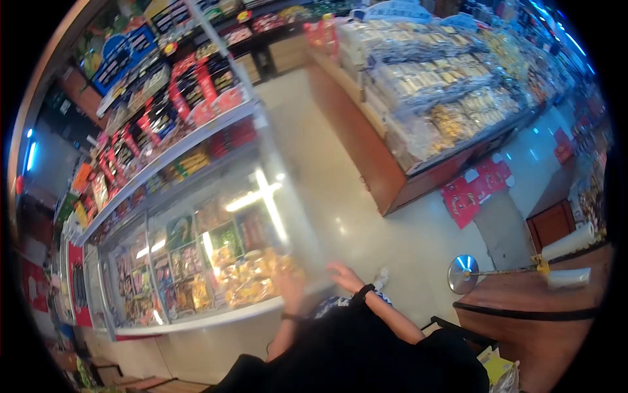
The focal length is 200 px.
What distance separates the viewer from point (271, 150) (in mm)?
946

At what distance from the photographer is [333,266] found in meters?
0.600

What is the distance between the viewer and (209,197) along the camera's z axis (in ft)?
3.496

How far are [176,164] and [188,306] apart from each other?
0.788 meters

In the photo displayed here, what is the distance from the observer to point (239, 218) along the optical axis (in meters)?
1.028

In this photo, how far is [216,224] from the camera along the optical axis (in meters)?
1.060

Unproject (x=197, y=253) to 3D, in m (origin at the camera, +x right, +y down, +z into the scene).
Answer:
(-0.685, 0.336, 1.007)

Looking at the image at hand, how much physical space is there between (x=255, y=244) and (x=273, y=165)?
39.9cm

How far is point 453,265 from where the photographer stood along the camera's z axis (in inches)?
53.99

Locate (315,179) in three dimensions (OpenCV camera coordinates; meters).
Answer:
(0.014, -0.186, 2.128)

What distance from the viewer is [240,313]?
73.5cm

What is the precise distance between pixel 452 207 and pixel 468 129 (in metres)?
0.921

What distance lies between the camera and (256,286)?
28.57 inches

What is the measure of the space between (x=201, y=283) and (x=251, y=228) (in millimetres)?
438

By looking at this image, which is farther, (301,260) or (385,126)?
(385,126)

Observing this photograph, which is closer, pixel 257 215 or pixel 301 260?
pixel 301 260

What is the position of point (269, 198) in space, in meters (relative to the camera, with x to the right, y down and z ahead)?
(-0.182, 0.006, 0.814)

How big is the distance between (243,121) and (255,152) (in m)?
0.167

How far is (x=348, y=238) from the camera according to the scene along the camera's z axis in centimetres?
199.1

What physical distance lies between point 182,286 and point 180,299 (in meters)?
0.106
